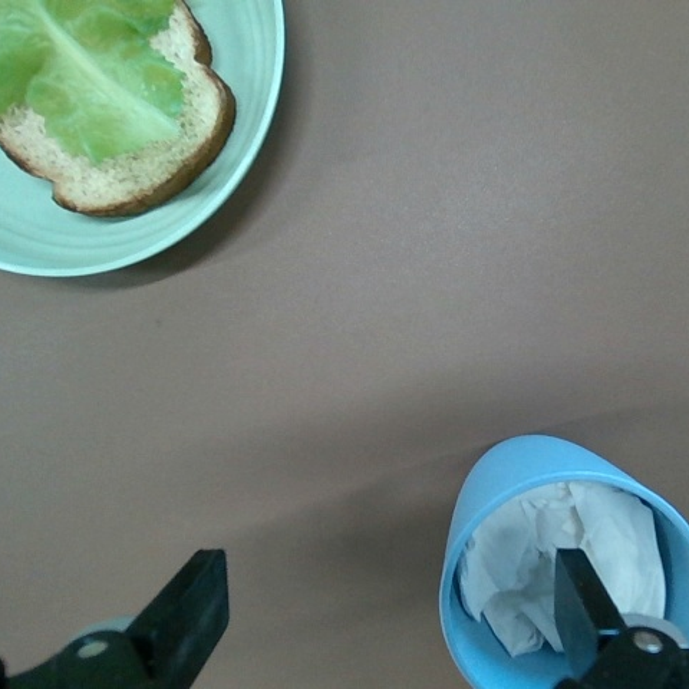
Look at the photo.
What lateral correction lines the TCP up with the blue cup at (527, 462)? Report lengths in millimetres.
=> Right 45 mm
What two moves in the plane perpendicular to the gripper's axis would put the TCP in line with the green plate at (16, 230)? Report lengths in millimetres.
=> Left 177 mm, then up 109 mm
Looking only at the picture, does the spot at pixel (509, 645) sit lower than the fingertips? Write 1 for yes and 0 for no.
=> 1
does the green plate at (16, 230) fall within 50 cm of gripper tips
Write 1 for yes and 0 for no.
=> 1
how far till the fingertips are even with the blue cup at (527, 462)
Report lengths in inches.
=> 1.2 in
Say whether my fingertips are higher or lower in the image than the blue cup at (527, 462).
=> Lower
